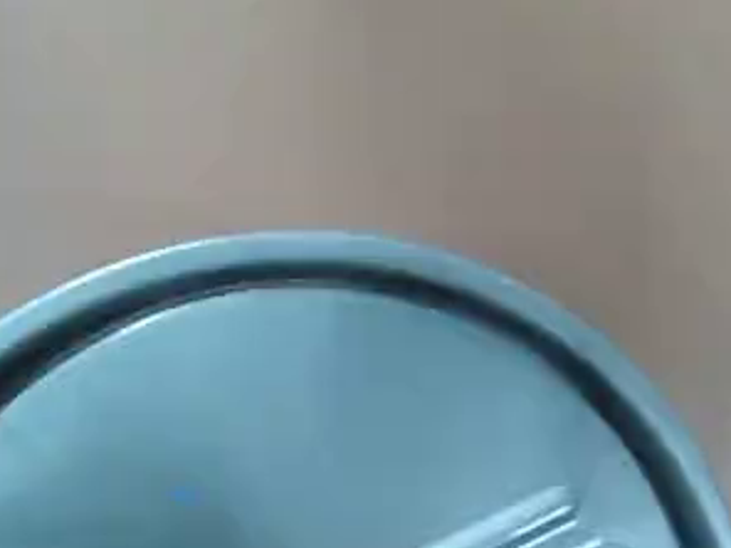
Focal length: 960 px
<question>300 mm — is pixel (448,193) closer than that to the camera? Answer yes or no.</question>
<answer>No.</answer>
<question>70 mm — is pixel (230,502) closer than that to the camera? Answer yes or no.</question>
<answer>No.</answer>
<question>120 mm — is pixel (282,485) closer than that to the camera? Answer yes or no.</question>
<answer>No.</answer>
<question>1000 mm — is pixel (665,38) closer than that to the camera? Answer yes or no.</question>
<answer>Yes.</answer>
<question>800 mm — is pixel (80,67) closer than that to the camera? Answer yes or no.</question>
<answer>Yes.</answer>
<question>80 mm — is pixel (396,527) closer than that to the camera? Answer yes or no.</question>
<answer>No.</answer>
<question>How far apart, point to point, are pixel (282,485) and pixel (448,193)? Reply in plain English.</question>
<answer>About 240 mm, straight-line.</answer>
<question>If you stretched a string from pixel (80,67) straight to pixel (339,50), how long would it be? Reply in plain English.</question>
<answer>It's about 97 mm.</answer>
